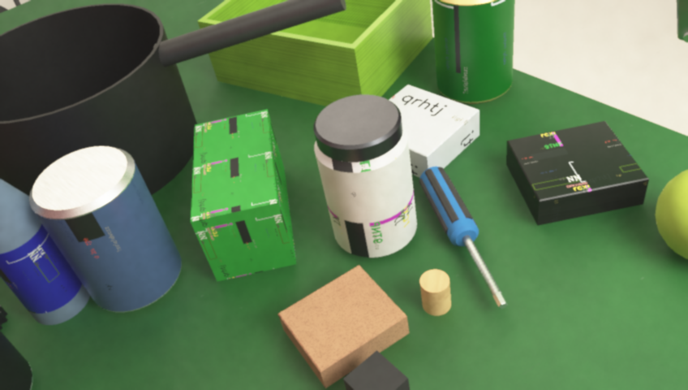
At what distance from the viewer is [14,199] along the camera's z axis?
1.416 ft

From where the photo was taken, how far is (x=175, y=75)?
1.941ft

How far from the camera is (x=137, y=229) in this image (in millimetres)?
447

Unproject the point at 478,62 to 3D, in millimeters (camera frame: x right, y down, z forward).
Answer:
(123, -121, 578)

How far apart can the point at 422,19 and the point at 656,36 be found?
6.368 ft

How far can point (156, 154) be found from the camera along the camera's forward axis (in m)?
0.574

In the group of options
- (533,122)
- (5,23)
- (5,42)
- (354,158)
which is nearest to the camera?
(354,158)

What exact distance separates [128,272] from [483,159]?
0.306 meters

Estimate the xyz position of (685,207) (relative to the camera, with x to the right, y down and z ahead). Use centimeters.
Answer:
(22.2, 0.8, 41.1)

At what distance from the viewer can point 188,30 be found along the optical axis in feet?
2.708

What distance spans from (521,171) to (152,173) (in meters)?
0.324

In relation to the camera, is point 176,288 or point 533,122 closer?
point 176,288

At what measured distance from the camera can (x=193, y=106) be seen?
69.0cm

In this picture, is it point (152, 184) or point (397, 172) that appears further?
point (152, 184)

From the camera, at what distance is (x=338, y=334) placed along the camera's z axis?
1.371 ft

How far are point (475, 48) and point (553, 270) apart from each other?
0.721ft

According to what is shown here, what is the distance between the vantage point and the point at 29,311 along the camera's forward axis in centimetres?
48.5
